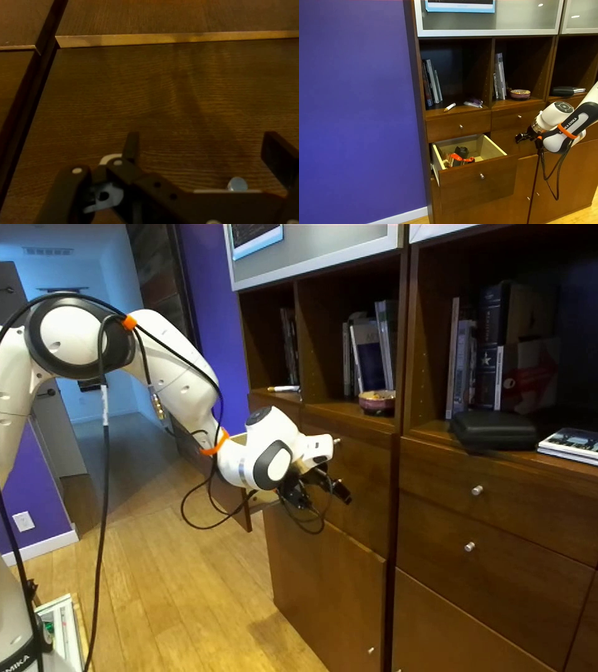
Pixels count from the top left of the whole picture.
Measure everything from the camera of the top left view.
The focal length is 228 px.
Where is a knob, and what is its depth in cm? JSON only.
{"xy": [238, 184], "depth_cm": 16.2}
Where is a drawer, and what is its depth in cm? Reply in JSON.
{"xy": [172, 93], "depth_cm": 22.2}
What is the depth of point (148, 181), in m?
0.094
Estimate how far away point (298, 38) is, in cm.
26.1
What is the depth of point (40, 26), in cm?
28.2
